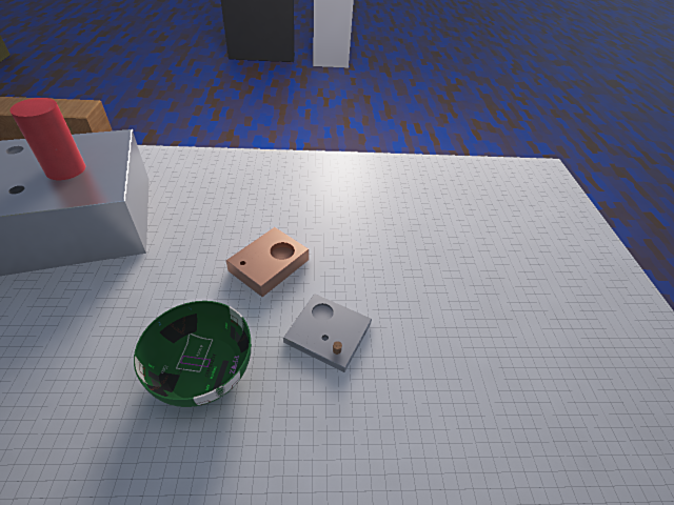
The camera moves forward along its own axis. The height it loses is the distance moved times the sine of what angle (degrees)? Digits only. 46
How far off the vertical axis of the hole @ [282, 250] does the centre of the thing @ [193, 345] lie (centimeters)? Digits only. 14.1
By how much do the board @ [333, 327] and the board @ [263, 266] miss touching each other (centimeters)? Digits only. 3.9
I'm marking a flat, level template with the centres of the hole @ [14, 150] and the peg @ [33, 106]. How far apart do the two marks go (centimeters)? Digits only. 7.4
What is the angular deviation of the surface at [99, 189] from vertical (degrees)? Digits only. 90
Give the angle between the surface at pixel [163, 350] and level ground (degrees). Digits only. 53
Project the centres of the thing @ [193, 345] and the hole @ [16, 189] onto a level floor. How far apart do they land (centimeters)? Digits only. 24.3
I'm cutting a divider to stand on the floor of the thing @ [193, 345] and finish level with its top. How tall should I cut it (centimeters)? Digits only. 3.5
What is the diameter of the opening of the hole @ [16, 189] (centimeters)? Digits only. 1.3
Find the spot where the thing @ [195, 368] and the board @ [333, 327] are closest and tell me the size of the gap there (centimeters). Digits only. 3.4
